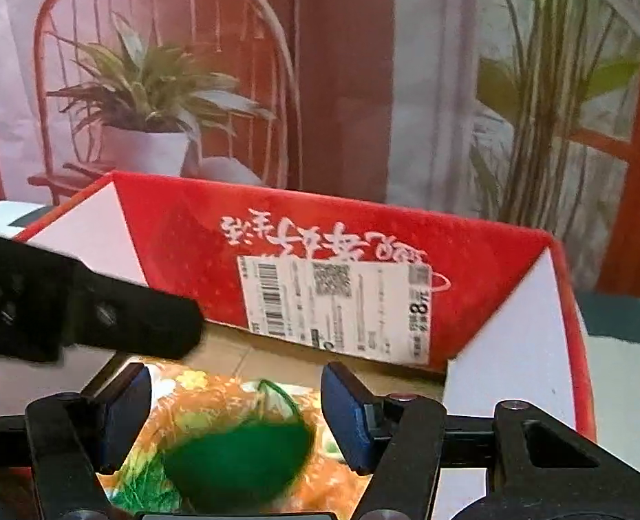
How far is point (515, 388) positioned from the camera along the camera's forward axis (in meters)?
0.236

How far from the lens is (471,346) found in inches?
12.60

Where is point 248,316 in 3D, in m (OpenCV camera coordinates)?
(-0.051, 0.041, 0.368)

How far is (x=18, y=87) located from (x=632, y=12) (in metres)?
0.834

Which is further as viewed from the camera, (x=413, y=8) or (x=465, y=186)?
(x=465, y=186)

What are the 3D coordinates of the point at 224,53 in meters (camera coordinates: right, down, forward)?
(-0.107, -0.246, 0.569)

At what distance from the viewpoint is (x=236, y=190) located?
325 millimetres

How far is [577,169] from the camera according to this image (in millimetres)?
521

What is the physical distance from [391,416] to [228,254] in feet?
0.869

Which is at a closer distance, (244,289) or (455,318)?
(455,318)

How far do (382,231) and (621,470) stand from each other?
0.249 meters

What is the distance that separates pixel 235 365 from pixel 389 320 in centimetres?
11.3

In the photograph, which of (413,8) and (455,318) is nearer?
(455,318)

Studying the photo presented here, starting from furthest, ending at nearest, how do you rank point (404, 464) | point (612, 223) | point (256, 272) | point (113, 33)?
point (113, 33) > point (612, 223) > point (256, 272) > point (404, 464)

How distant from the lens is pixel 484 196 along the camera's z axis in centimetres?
58.1

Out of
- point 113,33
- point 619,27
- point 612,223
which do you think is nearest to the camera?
point 619,27

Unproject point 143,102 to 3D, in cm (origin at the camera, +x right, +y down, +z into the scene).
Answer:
(-22.9, -21.0, 62.9)

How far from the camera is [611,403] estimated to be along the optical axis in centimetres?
33.5

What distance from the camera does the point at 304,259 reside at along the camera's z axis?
1.092ft

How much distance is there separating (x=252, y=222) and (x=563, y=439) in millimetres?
272

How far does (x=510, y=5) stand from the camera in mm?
461

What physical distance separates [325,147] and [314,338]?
0.313m

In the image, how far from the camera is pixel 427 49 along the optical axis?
20.19 inches
